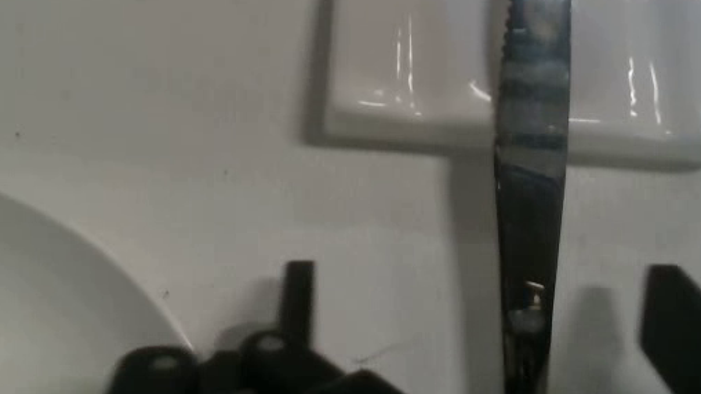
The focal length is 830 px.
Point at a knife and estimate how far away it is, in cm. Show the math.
Pixel: (534, 72)
Edge pixels: (496, 137), (566, 141)
Span in the image = √((566 − 496)² + (141 − 137)²) = 70 px
Physical span ≈ 1.7 cm
Distance = focal length × physical span / span in the image = 830 × 1.7 / 70 = 20.2 cm
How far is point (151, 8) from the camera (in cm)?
22.0
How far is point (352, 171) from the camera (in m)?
0.216
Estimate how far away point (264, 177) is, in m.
0.214
